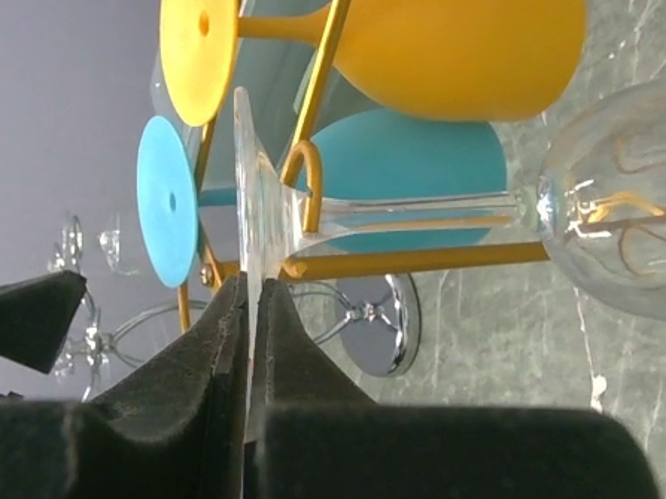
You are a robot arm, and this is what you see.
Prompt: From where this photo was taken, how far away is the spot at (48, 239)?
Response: 83.0 centimetres

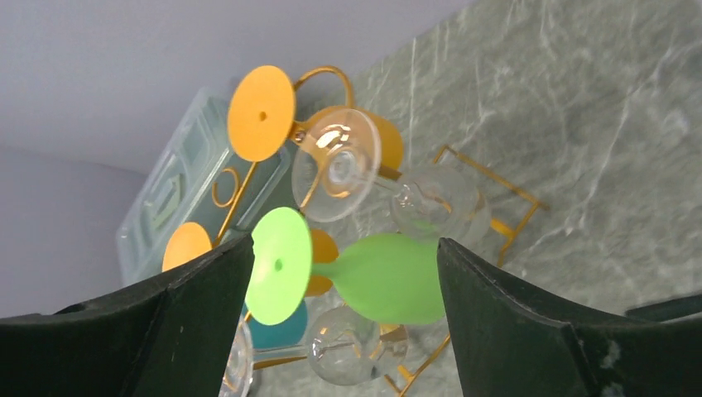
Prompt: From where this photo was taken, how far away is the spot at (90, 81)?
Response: 63.6 centimetres

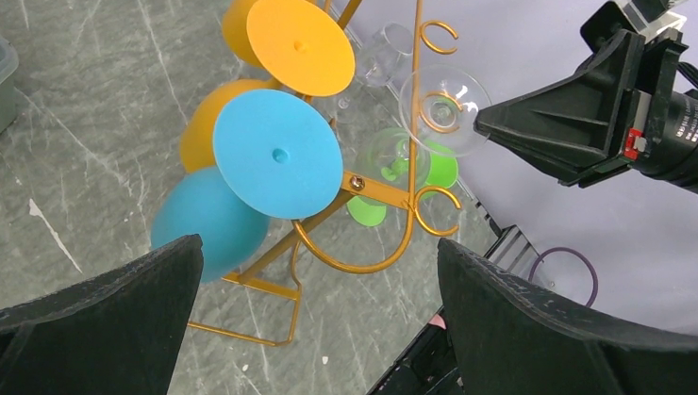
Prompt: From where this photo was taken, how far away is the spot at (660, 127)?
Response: 25.5 centimetres

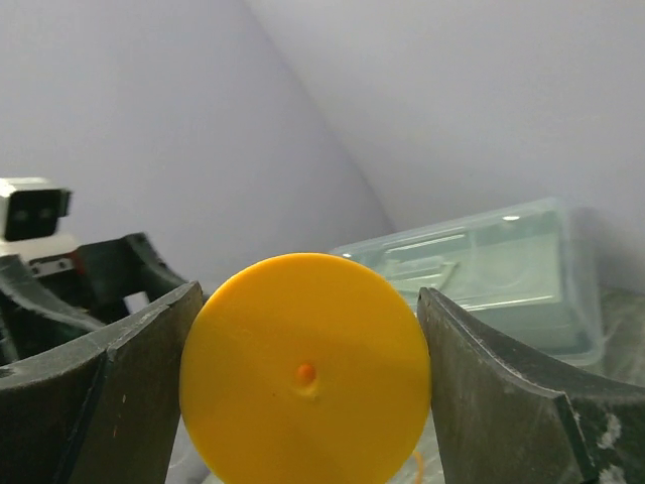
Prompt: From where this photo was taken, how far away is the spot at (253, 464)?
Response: 12.7 centimetres

